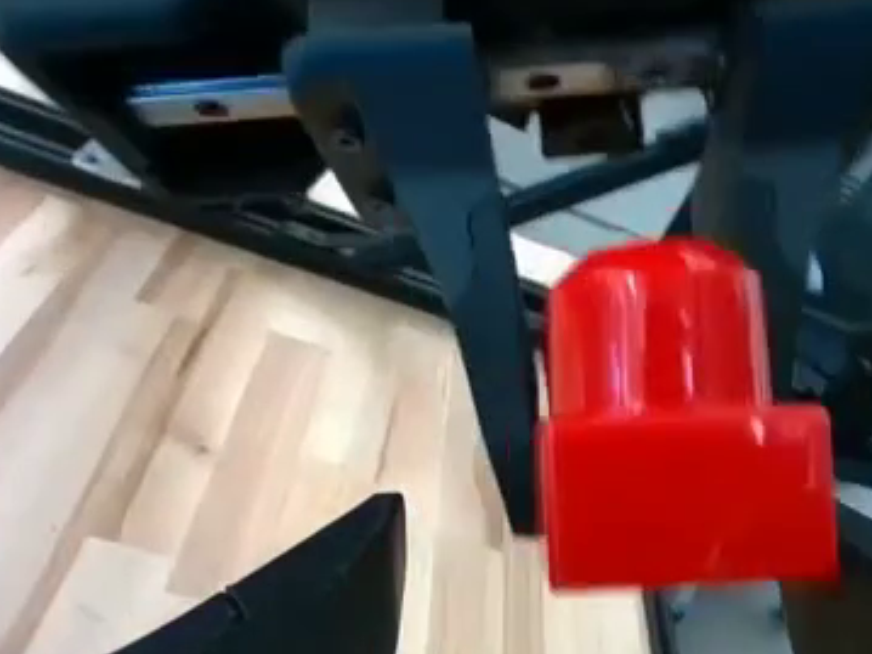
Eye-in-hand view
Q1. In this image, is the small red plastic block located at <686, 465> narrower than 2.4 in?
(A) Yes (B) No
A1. A

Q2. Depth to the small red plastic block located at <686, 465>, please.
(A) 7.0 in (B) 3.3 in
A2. B

